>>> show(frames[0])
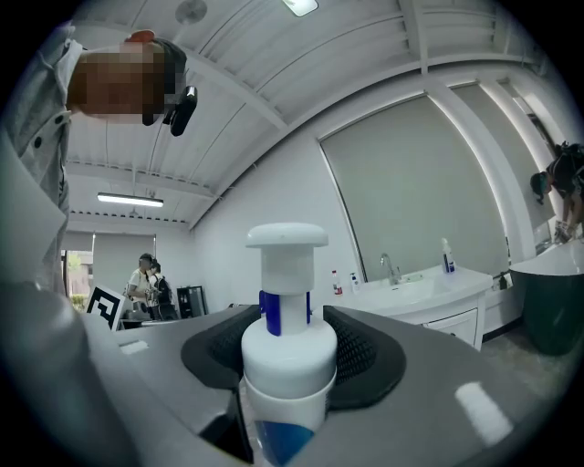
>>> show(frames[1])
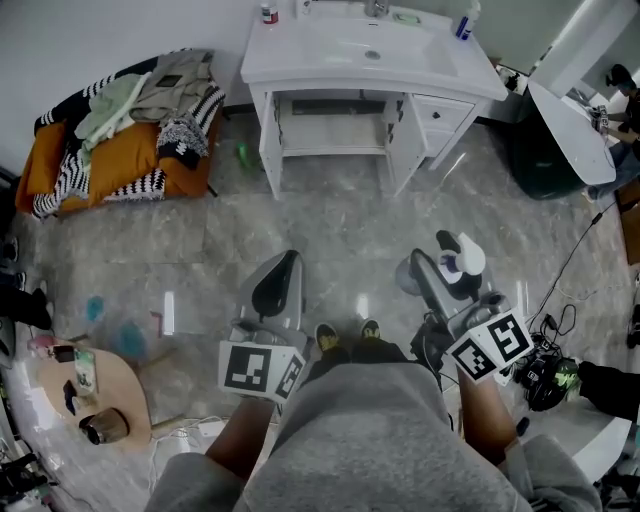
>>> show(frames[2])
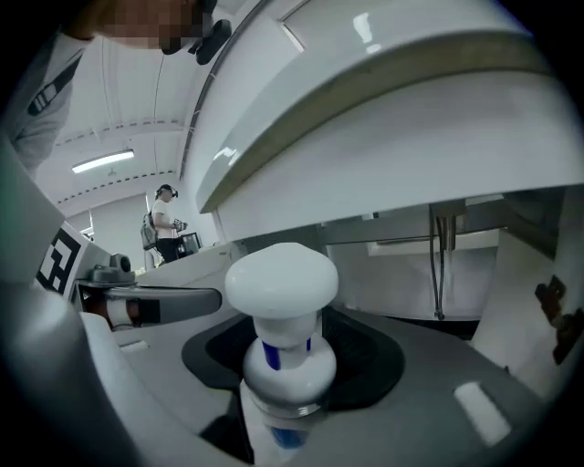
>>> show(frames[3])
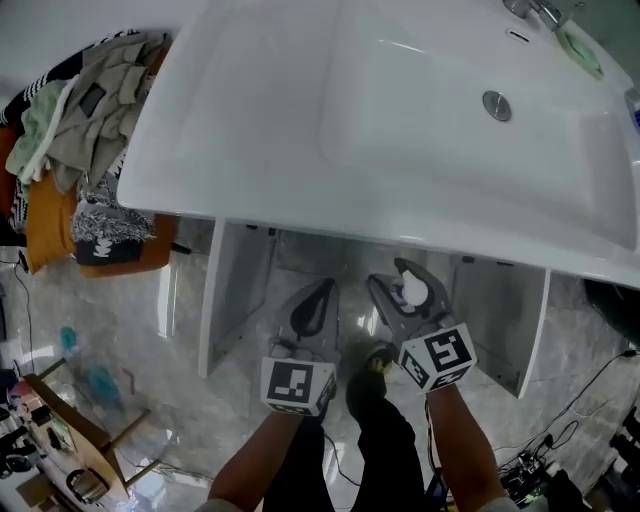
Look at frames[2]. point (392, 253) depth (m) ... 0.46
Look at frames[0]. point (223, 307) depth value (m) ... 2.23
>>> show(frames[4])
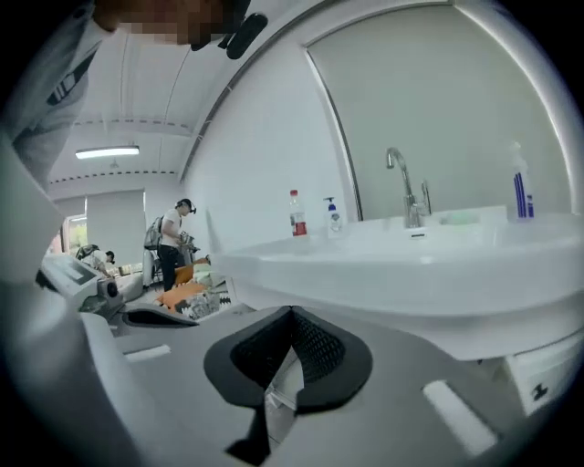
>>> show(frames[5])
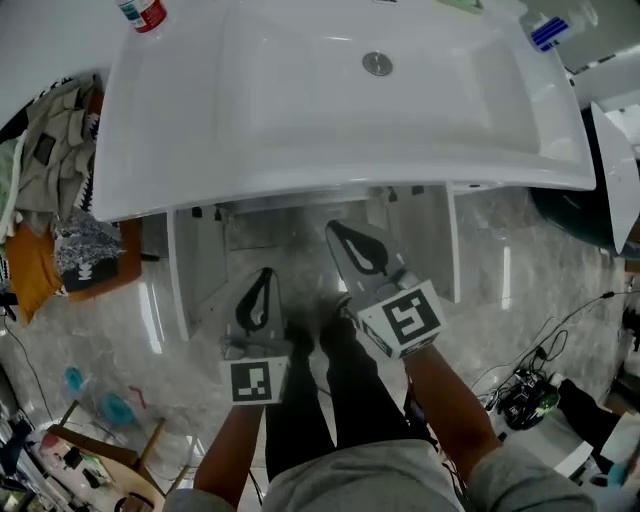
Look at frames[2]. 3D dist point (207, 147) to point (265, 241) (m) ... 1.73
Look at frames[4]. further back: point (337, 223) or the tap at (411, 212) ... point (337, 223)
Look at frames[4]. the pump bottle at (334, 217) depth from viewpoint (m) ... 0.52
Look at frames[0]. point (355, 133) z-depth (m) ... 1.27
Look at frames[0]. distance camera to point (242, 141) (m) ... 1.60
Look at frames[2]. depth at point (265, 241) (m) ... 0.40
